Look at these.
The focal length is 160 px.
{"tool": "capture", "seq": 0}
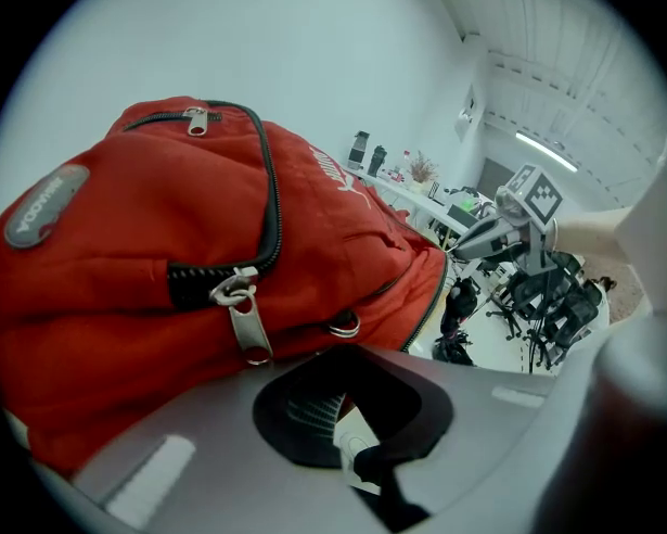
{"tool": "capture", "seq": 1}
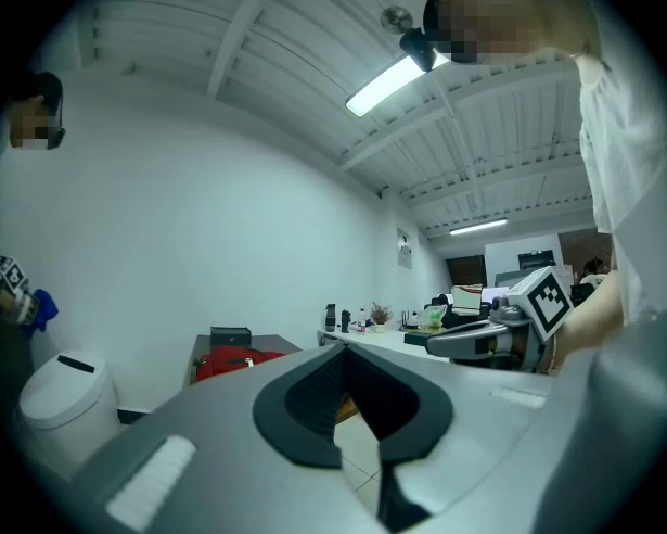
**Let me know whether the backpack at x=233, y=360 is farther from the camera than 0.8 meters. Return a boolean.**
False

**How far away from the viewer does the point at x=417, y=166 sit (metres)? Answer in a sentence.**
In camera coordinates, the point at x=417, y=166 has a depth of 1.943 meters.

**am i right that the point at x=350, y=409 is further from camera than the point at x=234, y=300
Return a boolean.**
False

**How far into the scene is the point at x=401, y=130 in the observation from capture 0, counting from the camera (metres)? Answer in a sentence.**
The point at x=401, y=130 in the observation from capture 0 appears at a camera distance of 1.111 meters.

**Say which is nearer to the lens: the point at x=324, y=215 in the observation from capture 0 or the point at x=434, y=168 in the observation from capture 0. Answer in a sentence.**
Of the point at x=324, y=215 in the observation from capture 0 and the point at x=434, y=168 in the observation from capture 0, the one in front from the camera's view is the point at x=324, y=215 in the observation from capture 0.

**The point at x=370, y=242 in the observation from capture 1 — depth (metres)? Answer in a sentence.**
From the lens, the point at x=370, y=242 in the observation from capture 1 is about 2.171 meters away.

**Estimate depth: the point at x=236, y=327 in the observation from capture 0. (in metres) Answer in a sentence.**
The picture puts the point at x=236, y=327 in the observation from capture 0 at a depth of 0.073 meters.

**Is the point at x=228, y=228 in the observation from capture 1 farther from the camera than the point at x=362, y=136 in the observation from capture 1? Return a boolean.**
False

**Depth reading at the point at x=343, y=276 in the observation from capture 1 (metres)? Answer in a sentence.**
The point at x=343, y=276 in the observation from capture 1 sits 1.767 meters from the camera.

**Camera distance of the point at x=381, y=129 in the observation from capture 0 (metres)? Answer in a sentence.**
The point at x=381, y=129 in the observation from capture 0 is at a depth of 1.008 meters.

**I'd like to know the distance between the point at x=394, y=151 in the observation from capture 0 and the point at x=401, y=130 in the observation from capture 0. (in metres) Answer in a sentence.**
The estimated distance from the point at x=401, y=130 in the observation from capture 0 to the point at x=394, y=151 in the observation from capture 0 is 0.198 meters.

